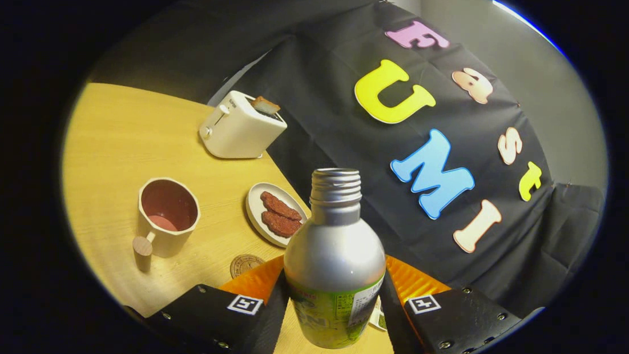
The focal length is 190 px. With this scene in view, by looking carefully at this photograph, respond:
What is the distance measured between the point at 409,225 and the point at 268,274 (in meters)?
0.754

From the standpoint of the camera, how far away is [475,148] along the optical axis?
1.996 feet

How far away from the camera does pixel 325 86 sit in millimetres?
757

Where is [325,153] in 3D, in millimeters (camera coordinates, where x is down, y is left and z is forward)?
(-113, -42, 768)

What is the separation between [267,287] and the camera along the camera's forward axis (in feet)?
0.288

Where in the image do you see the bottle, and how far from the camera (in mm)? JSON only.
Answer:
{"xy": [334, 266], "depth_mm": 83}

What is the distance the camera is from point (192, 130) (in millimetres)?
459

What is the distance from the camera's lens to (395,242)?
0.713 m

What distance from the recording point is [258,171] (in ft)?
1.924

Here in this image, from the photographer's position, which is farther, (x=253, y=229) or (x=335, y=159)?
(x=335, y=159)

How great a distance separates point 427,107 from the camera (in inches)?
25.89

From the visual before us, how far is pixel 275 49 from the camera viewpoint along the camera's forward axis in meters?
0.810

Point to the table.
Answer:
(110, 141)

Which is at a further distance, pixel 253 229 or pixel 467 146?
pixel 467 146

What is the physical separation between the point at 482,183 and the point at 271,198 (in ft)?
2.905

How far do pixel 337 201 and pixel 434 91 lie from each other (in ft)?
2.943

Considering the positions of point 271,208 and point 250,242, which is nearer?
point 250,242

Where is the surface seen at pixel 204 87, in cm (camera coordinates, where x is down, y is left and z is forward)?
(-54.3, 60.6, 76.2)
